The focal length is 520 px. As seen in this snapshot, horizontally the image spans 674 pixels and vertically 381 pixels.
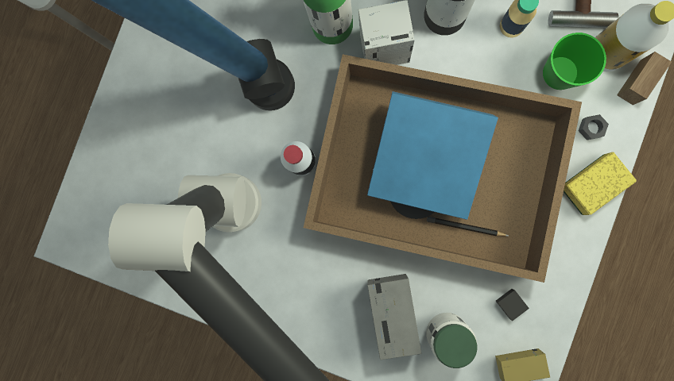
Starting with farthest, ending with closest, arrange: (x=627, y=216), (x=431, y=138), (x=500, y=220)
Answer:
1. (x=627, y=216)
2. (x=500, y=220)
3. (x=431, y=138)

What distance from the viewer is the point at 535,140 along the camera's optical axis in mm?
925

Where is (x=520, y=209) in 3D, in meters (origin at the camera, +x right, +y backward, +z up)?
(0.323, -0.920, -0.033)

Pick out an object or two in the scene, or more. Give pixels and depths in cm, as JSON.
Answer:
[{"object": "hammer", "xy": [582, 17], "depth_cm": 90.7}, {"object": "box", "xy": [431, 155], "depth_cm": 85.2}, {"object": "block", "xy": [644, 78], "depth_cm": 87.4}, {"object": "bottle", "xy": [635, 32], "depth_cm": 78.5}]

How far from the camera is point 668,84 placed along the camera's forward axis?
1.737 meters

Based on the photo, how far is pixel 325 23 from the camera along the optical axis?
0.858 meters

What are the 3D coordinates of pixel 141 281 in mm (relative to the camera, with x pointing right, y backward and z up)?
(-359, -964, -168)

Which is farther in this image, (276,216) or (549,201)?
(276,216)

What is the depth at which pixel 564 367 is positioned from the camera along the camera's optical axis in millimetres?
1712

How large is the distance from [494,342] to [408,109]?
0.434m

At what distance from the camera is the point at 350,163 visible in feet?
3.103

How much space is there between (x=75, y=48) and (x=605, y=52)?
5.740 feet

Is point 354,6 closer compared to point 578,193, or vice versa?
point 578,193

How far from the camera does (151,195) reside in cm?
97.2

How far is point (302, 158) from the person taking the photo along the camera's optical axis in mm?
860

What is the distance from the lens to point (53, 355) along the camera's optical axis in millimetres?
1835

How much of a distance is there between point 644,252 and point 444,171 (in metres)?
1.216

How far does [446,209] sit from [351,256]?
0.191 m
